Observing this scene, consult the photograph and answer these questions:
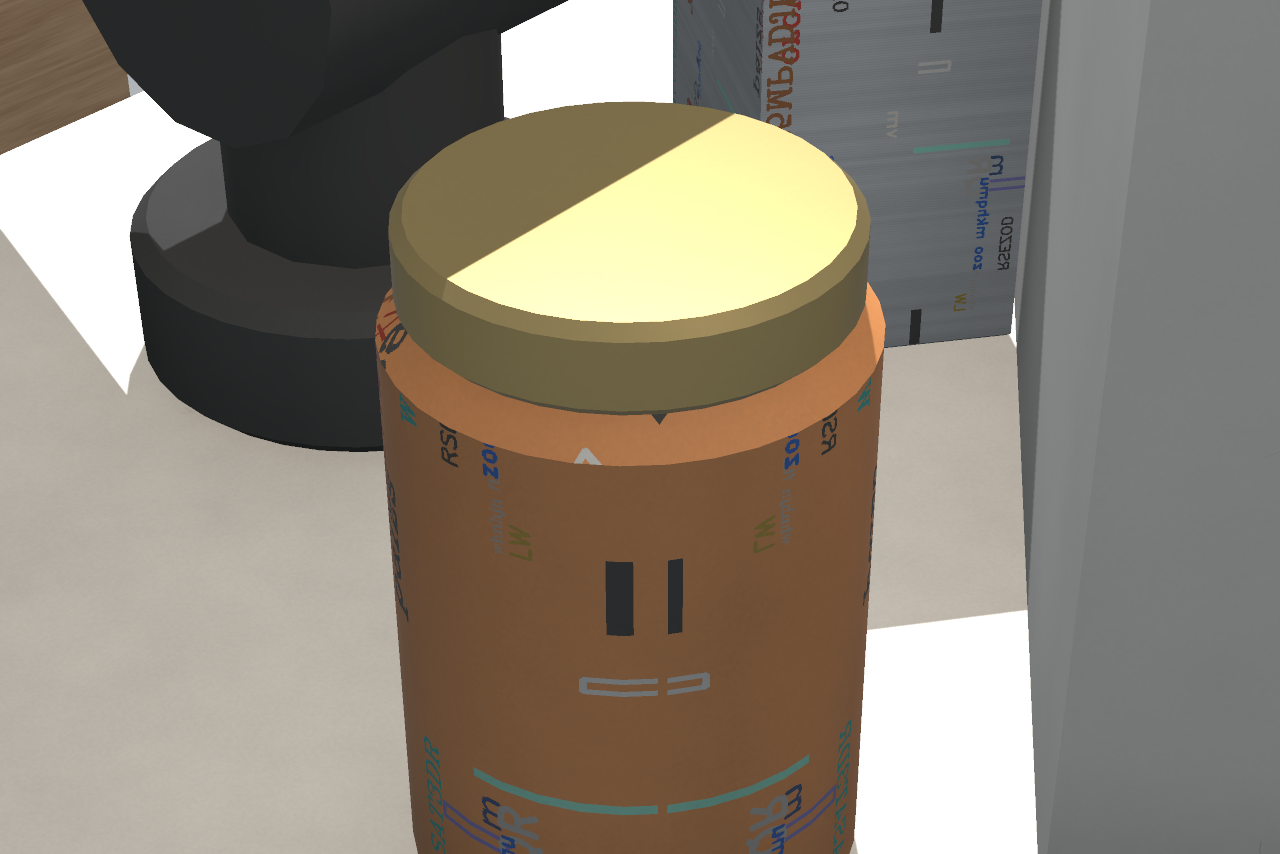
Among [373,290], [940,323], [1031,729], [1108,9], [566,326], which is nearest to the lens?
[566,326]

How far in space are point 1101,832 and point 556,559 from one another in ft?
0.37

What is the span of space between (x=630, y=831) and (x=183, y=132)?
33.1 cm

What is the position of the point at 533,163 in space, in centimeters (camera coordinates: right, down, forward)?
(-1.6, -4.0, 36.5)

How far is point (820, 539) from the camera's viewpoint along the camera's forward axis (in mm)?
356

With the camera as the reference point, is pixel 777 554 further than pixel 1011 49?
No

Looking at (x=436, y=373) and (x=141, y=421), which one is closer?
(x=436, y=373)

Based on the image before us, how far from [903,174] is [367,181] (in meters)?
0.12

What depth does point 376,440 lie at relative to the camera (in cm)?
51.7

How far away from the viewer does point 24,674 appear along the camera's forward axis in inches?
18.18

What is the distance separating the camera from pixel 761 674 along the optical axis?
14.25 inches

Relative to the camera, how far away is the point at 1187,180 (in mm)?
330

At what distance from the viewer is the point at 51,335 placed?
563 mm

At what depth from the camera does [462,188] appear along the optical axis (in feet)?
1.18

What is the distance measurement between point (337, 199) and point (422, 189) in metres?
0.15

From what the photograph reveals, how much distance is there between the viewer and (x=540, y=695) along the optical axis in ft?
1.18

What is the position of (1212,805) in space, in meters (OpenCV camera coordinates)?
(0.092, 0.061, 0.392)
